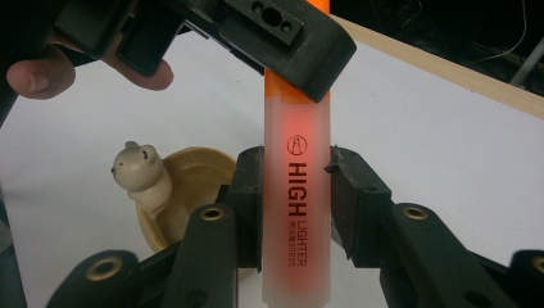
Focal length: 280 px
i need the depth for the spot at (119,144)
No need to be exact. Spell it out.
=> Thirty centimetres.
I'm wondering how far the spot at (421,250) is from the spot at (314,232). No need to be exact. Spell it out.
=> Four centimetres.
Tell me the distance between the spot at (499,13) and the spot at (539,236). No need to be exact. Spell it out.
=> One hundred fifty-six centimetres.
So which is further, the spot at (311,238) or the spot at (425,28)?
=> The spot at (425,28).
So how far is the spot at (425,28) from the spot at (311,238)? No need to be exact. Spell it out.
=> Two hundred one centimetres.
